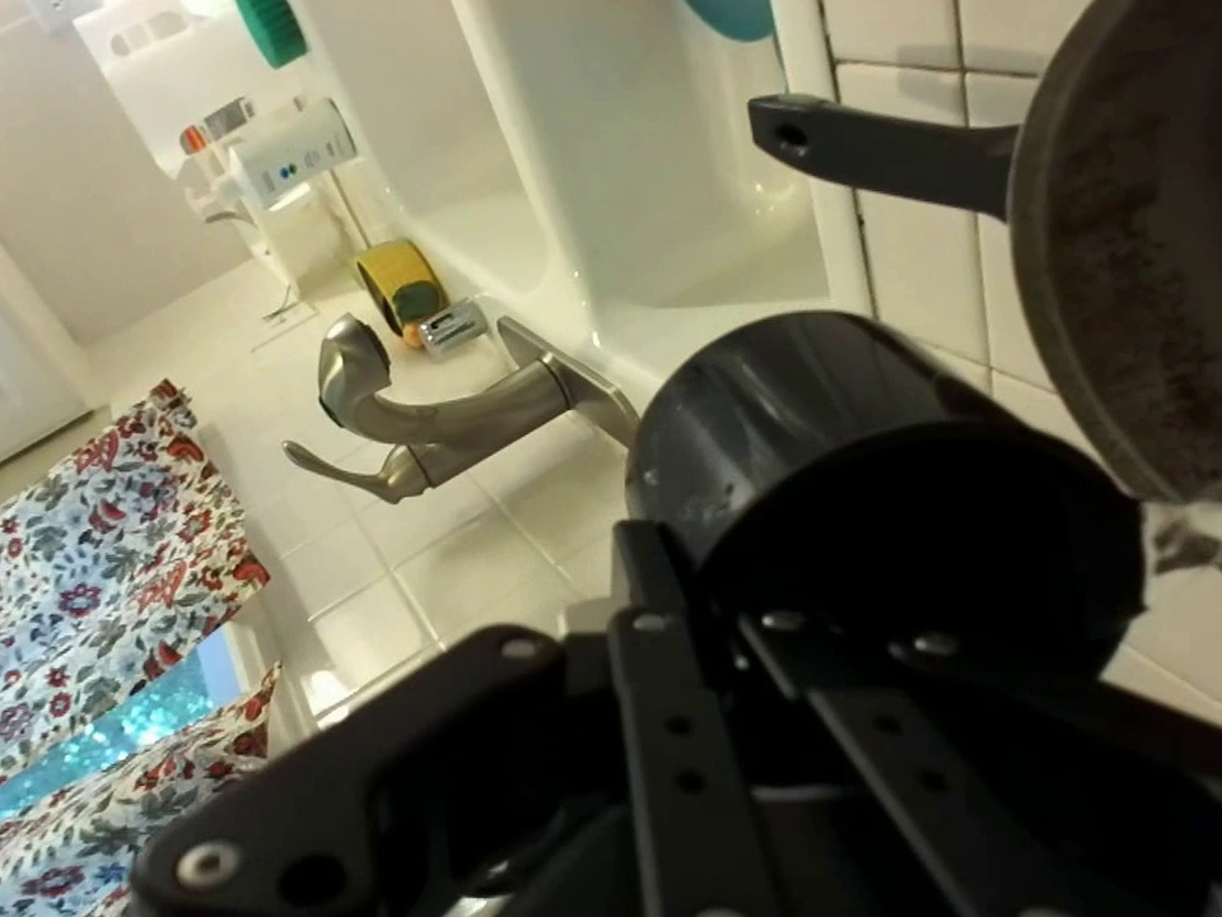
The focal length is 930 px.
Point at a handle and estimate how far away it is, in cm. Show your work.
Pixel: (919, 161)
Edge pixels: (872, 190), (884, 116)
Apparent size = √((884 − 872)² + (190 − 116)²) = 75 px
Actual size ≈ 2.0 cm
Distance = focal length × actual size / apparent size = 930 × 2.0 / 75 = 24.8 cm
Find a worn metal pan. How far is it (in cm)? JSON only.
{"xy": [1144, 182], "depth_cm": 22.7}
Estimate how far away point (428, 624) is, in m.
0.738
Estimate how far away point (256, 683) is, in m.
0.691
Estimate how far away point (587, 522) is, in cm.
75.6
